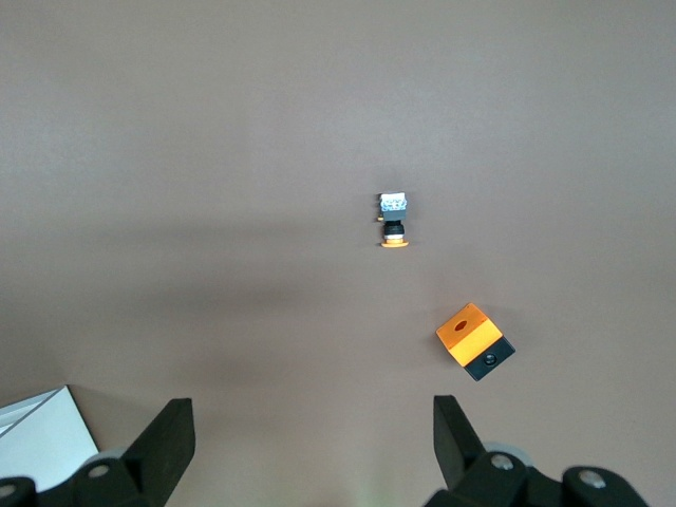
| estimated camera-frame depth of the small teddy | not in frame |
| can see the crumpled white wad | no |
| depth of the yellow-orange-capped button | 57 cm |
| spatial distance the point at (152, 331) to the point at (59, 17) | 45 cm |
